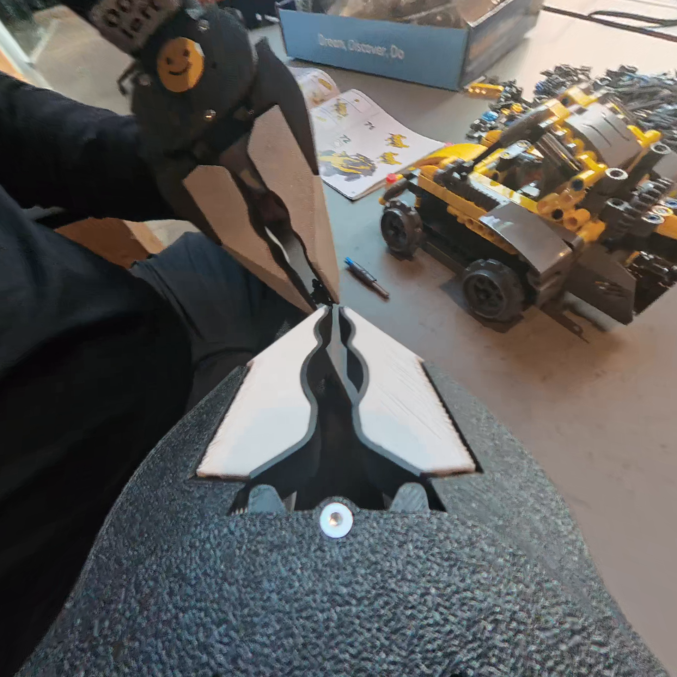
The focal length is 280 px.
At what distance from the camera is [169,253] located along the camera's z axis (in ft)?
1.358

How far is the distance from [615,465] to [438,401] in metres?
0.128

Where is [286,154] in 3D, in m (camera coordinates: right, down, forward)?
(-0.026, -0.093, 0.143)

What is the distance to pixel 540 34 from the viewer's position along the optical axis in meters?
0.428

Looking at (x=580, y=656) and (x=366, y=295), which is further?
(x=366, y=295)

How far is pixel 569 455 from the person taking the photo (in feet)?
0.469

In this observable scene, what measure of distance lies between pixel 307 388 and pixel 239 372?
0.94 inches

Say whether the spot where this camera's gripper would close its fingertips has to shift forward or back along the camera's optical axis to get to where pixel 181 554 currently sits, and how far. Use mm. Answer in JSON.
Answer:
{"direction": "back", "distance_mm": 106}

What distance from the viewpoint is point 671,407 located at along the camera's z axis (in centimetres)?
14.9

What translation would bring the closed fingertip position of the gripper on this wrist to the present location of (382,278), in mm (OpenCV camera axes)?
(34, -31, 63)

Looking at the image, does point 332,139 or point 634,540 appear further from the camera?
point 332,139

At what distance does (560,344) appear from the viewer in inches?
6.83

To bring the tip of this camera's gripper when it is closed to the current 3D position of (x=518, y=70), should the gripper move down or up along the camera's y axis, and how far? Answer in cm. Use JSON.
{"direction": "up", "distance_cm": 33.8}

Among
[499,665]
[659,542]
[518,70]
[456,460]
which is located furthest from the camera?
[518,70]

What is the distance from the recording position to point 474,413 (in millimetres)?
78

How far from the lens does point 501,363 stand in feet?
0.563

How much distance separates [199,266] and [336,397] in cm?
31.8

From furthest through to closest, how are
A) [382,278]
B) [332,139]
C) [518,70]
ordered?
[518,70]
[332,139]
[382,278]

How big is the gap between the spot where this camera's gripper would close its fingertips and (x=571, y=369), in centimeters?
14.0

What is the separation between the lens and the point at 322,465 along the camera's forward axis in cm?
15.7

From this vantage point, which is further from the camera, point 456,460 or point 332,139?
point 332,139

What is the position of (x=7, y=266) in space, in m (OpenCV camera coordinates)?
(-0.212, -0.047, 0.182)

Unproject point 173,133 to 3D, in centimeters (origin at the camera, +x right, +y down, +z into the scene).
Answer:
(-8.7, -10.8, 14.9)

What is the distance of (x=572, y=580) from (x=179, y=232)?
1596mm

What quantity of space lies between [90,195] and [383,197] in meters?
0.288

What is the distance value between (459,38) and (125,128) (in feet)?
1.204

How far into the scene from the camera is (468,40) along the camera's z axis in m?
0.318
